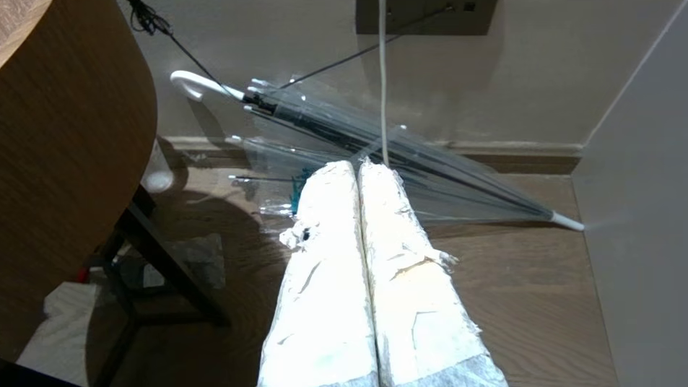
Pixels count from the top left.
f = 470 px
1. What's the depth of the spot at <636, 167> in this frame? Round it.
approx. 27 inches
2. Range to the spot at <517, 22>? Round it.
approx. 24 inches
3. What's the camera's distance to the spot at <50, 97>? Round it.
approx. 10 inches
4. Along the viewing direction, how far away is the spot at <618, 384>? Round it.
approx. 28 inches
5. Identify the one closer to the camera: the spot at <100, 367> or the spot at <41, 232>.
the spot at <41, 232>
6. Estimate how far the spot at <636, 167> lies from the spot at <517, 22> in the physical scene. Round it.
approx. 11 inches
